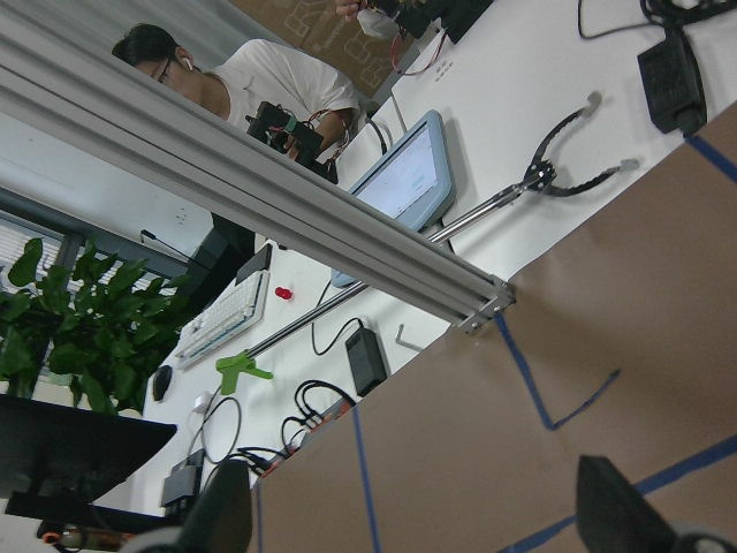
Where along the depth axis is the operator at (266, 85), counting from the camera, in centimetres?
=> approx. 142.2 centimetres
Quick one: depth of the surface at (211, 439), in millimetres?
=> approx. 1150 millimetres
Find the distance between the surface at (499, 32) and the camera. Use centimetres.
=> approx. 89.3 centimetres
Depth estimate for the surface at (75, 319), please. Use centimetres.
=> approx. 261.2 centimetres
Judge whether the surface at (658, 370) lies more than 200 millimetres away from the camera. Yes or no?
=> yes
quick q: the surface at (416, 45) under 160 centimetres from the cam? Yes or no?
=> yes
